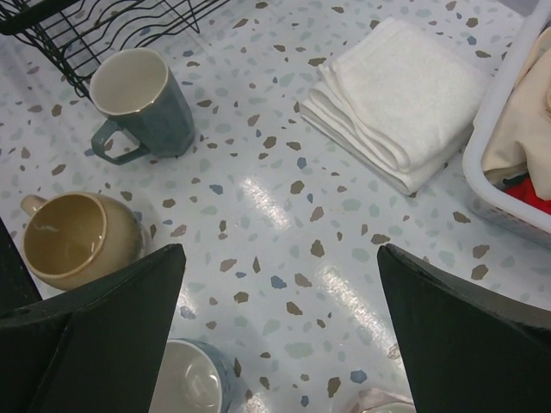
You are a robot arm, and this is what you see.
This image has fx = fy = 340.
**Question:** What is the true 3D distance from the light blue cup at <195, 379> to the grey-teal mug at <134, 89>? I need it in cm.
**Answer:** 30.6 cm

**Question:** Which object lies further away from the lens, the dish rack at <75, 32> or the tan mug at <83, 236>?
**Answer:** the dish rack

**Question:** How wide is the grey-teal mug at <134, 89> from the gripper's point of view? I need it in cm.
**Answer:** 8.5 cm

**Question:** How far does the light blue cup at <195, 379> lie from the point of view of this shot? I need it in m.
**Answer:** 0.327 m

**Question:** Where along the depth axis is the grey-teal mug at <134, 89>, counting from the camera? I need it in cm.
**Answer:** 36.4 cm

